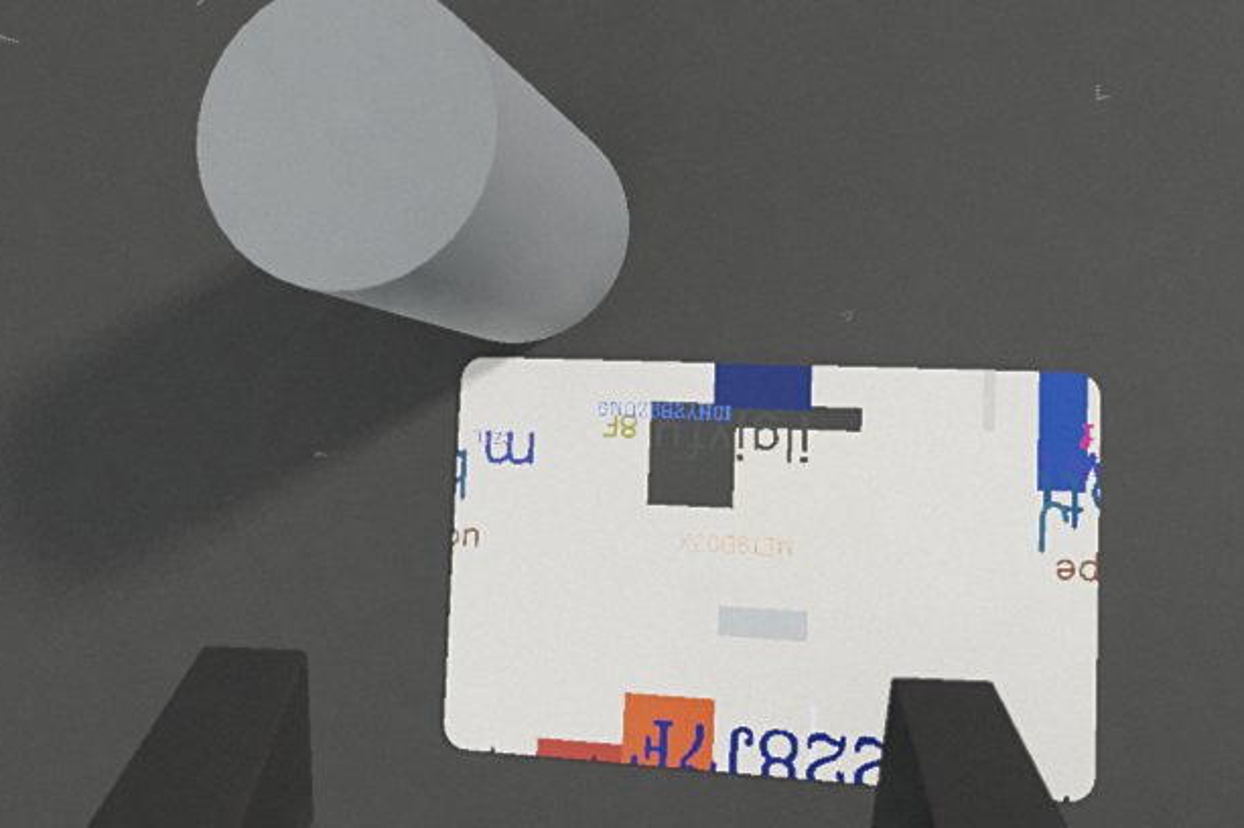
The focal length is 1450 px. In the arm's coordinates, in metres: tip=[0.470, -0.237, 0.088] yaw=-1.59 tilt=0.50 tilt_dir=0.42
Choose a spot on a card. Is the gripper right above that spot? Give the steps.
Card: pixel (770, 561)
Spot straight below the gripper: (728, 644)
Gap right in the image ≈ 0.005 m
Gap up in the image ≈ 0.011 m
Image right, in the arm's axes = (cos(yaw), sin(yaw)) = (cos(-1.59), sin(-1.59)) = (-0.019, -1.000)
Image up, in the arm's axes = (-sin(yaw), cos(yaw)) = (1.000, -0.019)
Move = gap right * image right + gap up * image up = 0.005 * (-0.019, -1.000) + 0.011 * (1.000, -0.019) = (0.011, -0.005) m
New position = tip + move = (0.470, -0.237) + (0.011, -0.005) = (0.481, -0.242) m
Length of the move = sqrt(0.011^2 + (-0.005)^2) = 0.012 m
Lined up (within 0.02 m)? 0.012 < 0.02, so yes
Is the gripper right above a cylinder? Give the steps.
Cylinder: pixel (406, 165)
Spot straight below the gripper: (728, 644)
Gap right in the image ≈ -0.026 m
Gap up in the image ≈ 0.053 m
Image right, in the arm's axes = (cos(yaw), sin(yaw)) = (cos(-1.59), sin(-1.59)) = (-0.019, -1.000)
Image up, in the arm's axes = (-sin(yaw), cos(yaw)) = (1.000, -0.019)
Move = gap right * image right + gap up * image up = -0.026 * (-0.019, -1.000) + 0.053 * (1.000, -0.019) = (0.053, 0.025) m
New position = tip + move = (0.470, -0.237) + (0.053, 0.025) = (0.523, -0.212) m
Length of the move = sqrt(0.053^2 + 0.025^2) = 0.059 m
Lined up (within 0.02 m)? 0.059 >= 0.02, so no
